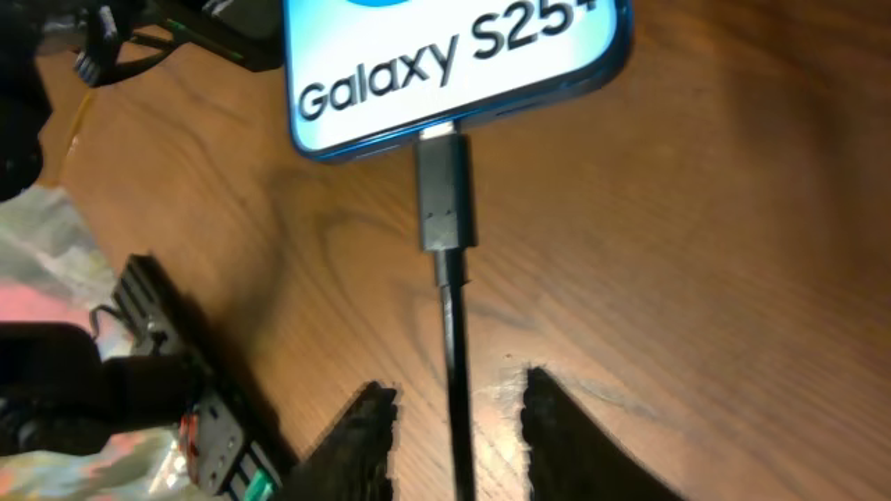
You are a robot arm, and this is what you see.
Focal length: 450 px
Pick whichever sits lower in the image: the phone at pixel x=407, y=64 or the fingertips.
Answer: The fingertips are lower in the image.
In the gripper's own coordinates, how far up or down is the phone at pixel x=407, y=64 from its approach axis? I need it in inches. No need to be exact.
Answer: Go 3 inches up.
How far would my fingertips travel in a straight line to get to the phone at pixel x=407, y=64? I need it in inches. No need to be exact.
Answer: About 3 inches from the phone.
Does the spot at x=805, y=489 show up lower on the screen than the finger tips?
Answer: Yes.
